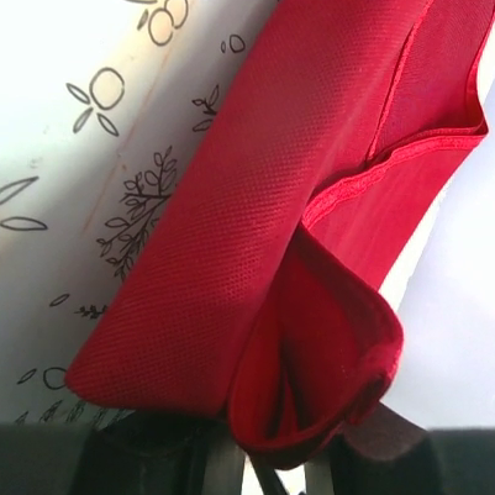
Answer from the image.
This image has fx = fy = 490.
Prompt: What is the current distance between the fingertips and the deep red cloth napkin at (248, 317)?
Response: The distance separating the deep red cloth napkin at (248, 317) from the fingertips is 6.6 cm.

